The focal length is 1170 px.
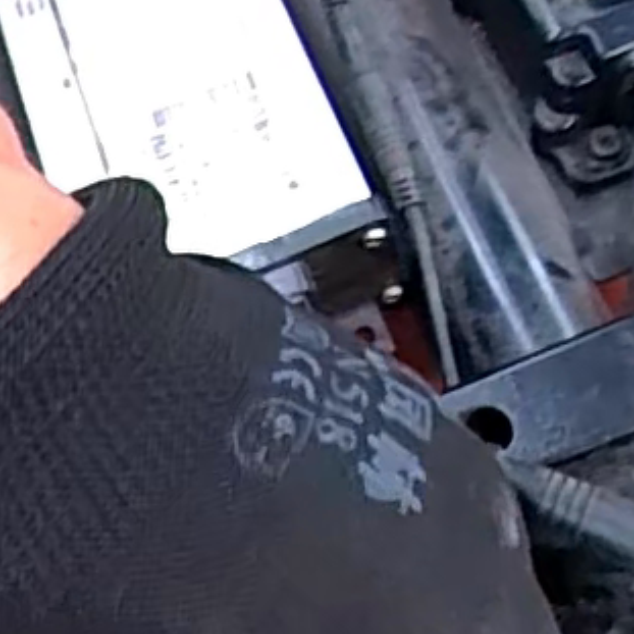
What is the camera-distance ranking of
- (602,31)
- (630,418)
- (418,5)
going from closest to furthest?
1. (630,418)
2. (602,31)
3. (418,5)

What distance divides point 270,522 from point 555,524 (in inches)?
2.55

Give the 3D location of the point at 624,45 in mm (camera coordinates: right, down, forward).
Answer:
(70, -61, 260)

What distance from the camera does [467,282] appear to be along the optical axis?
0.264m

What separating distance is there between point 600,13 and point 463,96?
3.9 cm

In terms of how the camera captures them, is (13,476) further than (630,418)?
No

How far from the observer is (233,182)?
261 mm

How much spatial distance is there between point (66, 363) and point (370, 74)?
0.507 ft

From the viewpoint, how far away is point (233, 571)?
0.477ft

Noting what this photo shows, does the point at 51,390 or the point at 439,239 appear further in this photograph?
the point at 439,239

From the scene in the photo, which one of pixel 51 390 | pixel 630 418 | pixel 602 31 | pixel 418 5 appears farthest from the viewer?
pixel 418 5

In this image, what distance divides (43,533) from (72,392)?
0.017 m

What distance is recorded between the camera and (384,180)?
0.269m

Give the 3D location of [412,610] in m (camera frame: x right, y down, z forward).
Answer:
(0.012, 0.037, 0.151)

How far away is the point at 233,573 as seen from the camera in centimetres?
14.5

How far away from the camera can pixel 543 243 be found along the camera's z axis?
26.8cm

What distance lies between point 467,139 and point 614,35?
41 mm

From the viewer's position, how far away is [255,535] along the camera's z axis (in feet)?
0.479

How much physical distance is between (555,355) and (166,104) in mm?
107

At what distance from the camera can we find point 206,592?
0.476 feet

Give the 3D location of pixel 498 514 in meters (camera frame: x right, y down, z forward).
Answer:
(0.025, 0.028, 0.166)

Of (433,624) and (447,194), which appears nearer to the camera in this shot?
(433,624)

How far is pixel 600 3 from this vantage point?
264 mm
